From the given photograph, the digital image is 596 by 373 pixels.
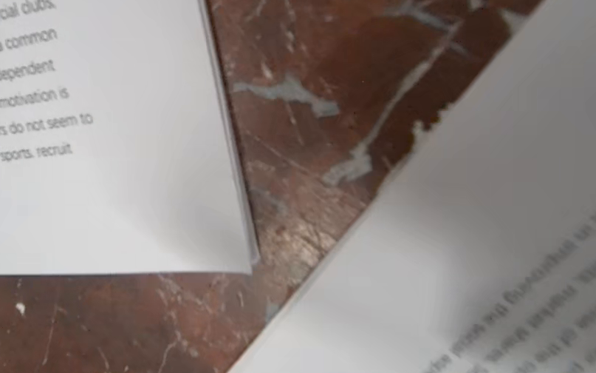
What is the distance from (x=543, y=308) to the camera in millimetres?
111

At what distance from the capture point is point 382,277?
0.12 m

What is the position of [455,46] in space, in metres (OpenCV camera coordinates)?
(0.028, -0.024, 0.093)

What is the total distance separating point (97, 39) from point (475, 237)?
3.52 inches

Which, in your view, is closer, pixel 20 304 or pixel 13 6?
pixel 13 6

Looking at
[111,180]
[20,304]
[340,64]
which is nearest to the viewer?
[340,64]

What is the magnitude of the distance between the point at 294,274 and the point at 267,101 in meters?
0.04

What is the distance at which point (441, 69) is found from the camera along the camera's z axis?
0.10 metres

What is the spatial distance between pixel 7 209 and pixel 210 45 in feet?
0.25

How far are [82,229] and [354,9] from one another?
0.09 m

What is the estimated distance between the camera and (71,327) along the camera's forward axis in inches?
5.61

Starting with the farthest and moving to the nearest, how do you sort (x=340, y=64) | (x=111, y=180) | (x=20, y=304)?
(x=20, y=304), (x=111, y=180), (x=340, y=64)

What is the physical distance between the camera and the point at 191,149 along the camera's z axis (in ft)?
0.36

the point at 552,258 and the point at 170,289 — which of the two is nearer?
the point at 552,258

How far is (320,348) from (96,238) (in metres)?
0.06

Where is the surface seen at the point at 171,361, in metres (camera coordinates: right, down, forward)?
(-0.036, 0.044, 0.139)

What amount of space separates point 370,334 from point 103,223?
70mm

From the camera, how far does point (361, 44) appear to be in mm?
96

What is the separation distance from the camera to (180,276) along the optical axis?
0.13m

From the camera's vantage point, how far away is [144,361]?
141 mm

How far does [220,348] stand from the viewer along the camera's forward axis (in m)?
0.13

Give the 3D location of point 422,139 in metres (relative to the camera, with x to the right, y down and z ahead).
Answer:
(0.024, -0.009, 0.101)
